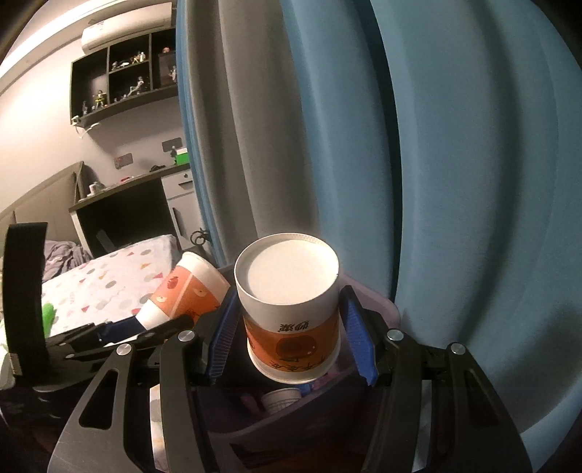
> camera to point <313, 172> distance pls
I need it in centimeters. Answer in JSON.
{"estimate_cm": 32.6}
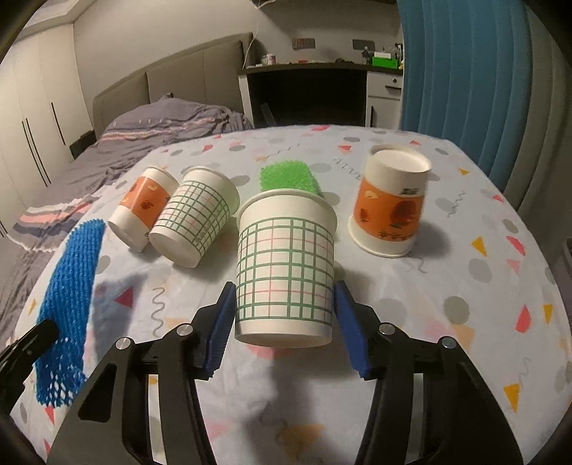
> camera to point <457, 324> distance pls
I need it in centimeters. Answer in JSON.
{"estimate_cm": 12.2}
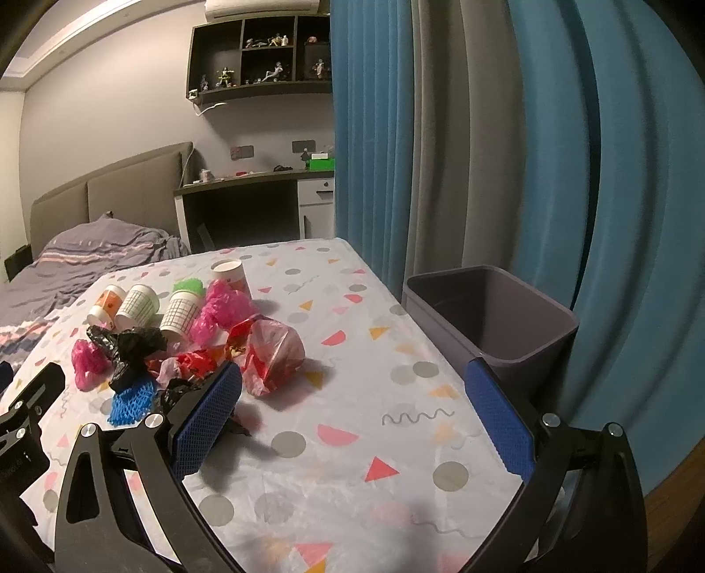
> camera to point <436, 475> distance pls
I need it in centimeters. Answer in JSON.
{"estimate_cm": 17.5}
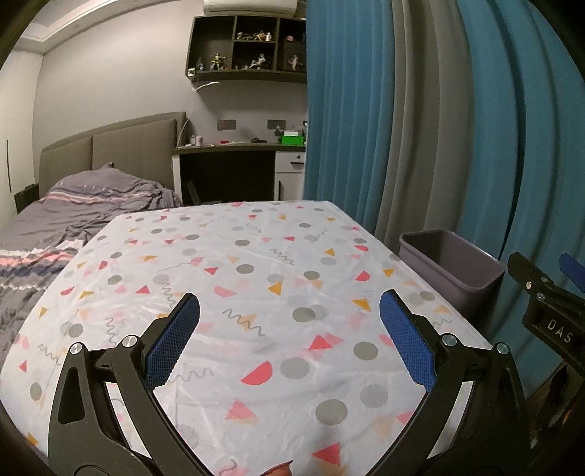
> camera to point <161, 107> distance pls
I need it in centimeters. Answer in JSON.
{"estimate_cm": 151.7}
